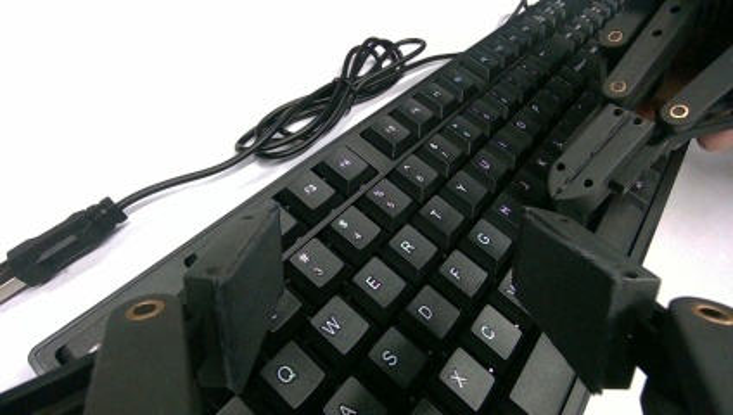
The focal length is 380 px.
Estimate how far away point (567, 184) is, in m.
0.137
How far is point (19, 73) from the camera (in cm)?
17.7
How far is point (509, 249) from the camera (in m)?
0.139
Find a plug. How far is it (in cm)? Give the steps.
Position in the image: (59, 241)
Endpoints: (47, 232), (66, 265)
Span in pixels = √((66 − 47)² + (265 − 232)²) = 38 px
Actual span ≈ 1.3 cm
Distance from the camera = focal length × actual span / span in pixels = 380 × 1.3 / 38 = 13.0 cm
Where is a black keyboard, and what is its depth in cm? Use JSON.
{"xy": [407, 137], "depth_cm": 16.2}
